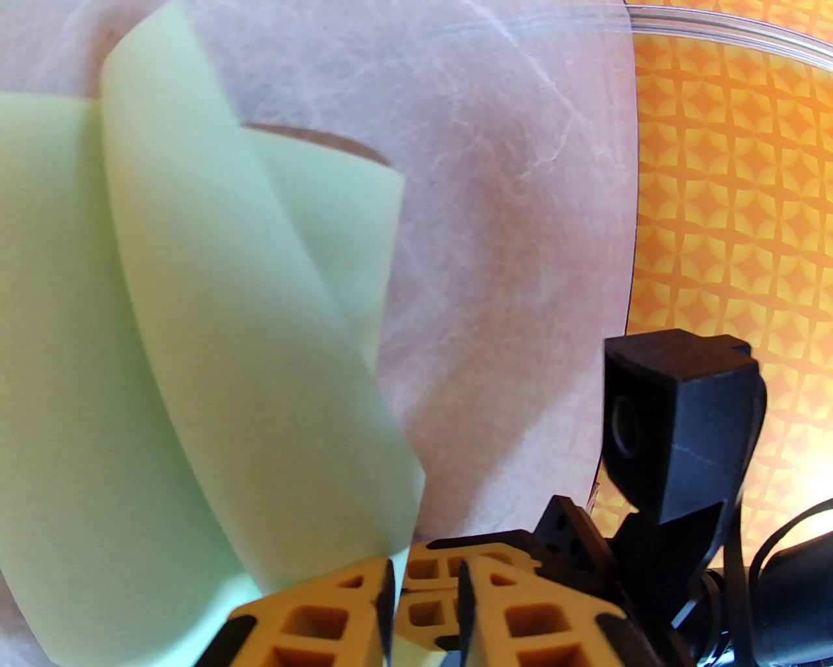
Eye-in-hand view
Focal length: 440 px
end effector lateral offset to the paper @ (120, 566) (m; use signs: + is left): 0.054
